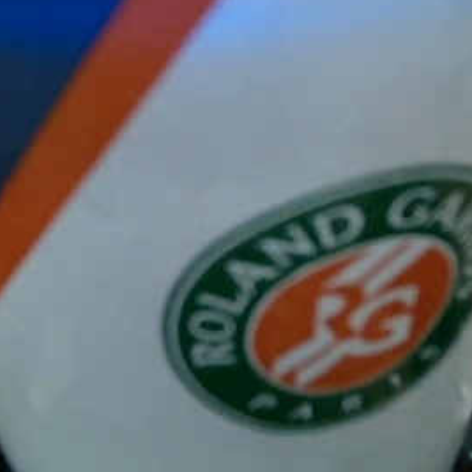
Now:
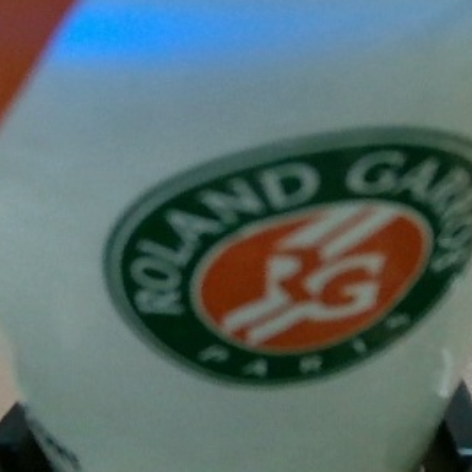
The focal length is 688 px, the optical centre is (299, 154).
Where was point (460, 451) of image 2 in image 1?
on the gripper
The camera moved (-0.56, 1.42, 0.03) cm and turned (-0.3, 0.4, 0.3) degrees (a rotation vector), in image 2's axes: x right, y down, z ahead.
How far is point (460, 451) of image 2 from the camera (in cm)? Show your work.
In image 1: it moves with the camera, so can't triangulate
Depth by eye ≈ 12.2 cm
